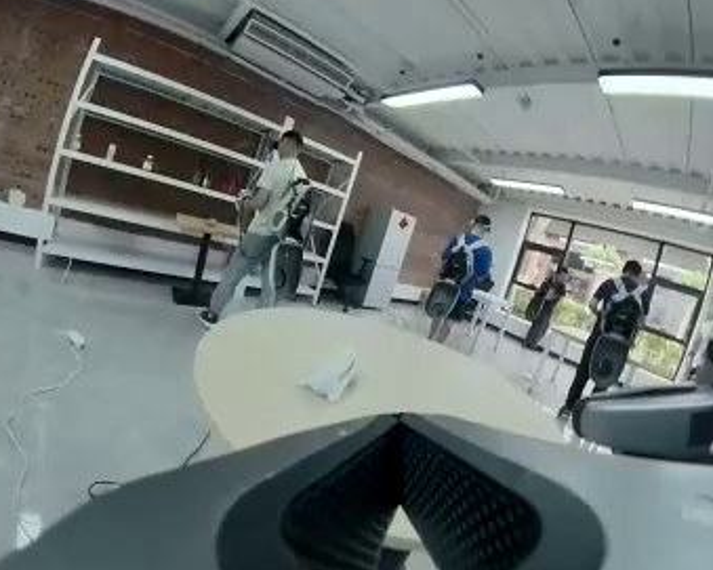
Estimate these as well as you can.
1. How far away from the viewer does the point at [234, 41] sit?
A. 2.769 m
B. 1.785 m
A. 2.769 m
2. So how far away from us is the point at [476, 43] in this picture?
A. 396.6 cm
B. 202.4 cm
B. 202.4 cm
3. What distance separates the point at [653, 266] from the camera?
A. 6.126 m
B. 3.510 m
B. 3.510 m
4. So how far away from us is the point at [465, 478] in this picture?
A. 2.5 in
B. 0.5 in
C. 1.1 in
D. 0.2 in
A. 2.5 in
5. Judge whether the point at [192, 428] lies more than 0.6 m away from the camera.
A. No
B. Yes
B. Yes
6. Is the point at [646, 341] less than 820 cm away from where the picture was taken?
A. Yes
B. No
A. Yes
